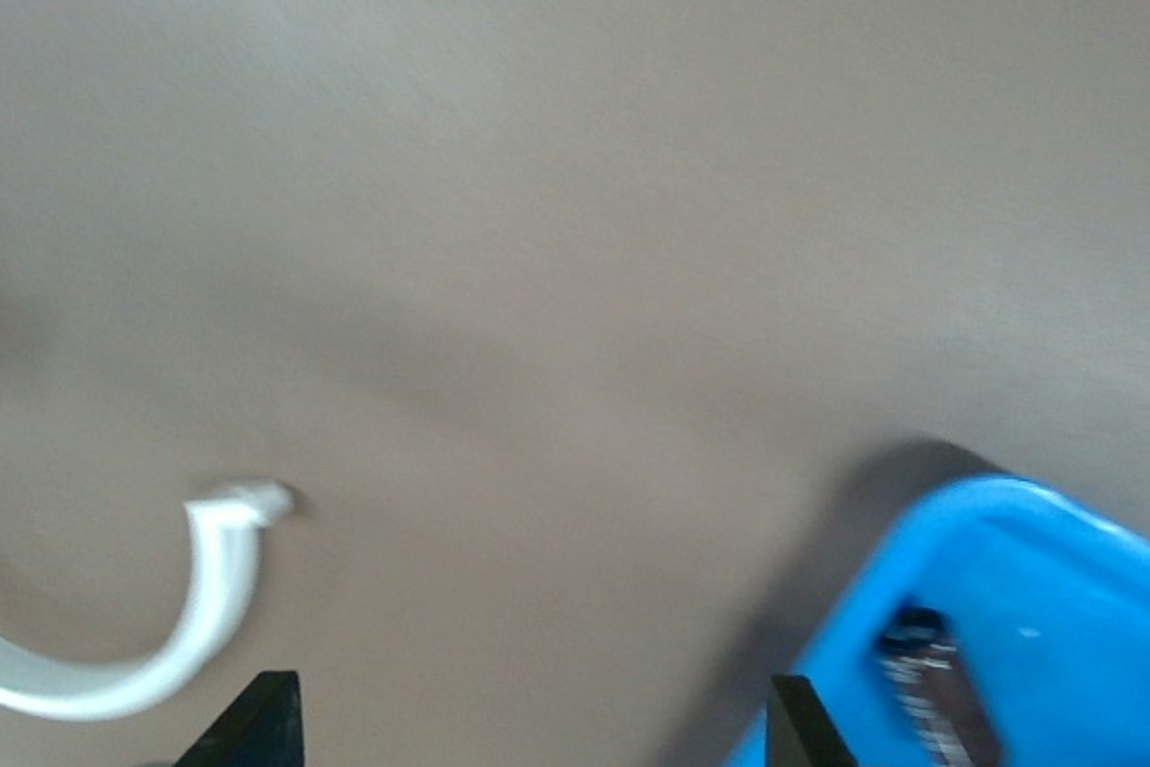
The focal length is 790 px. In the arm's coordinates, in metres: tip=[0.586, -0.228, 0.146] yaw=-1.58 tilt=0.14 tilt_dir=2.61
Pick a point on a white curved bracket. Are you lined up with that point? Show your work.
White curved bracket: pixel (21, 680)
Spot straight below the gripper: (583, 497)
Offset right in the picture ≈ -0.244 m
Offset up in the picture ≈ -0.080 m
Picture right, in the arm's axes = (cos(yaw), sin(yaw)) = (cos(-1.58), sin(-1.58)) = (-0.009, -1.000)
Picture up, in the arm's axes = (-sin(yaw), cos(yaw)) = (1.000, -0.009)
Move = offset right * picture right + offset up * picture up = -0.244 * (-0.009, -1.000) + (-0.080) * (1.000, -0.009) = (-0.078, 0.245) m
New position = tip + move = (0.586, -0.228) + (-0.078, 0.245) = (0.508, 0.017) m
Length of the move = sqrt((-0.078)^2 + 0.245^2) = 0.257 m
Lined up (within 0.02 m)? 0.257 >= 0.02, so no
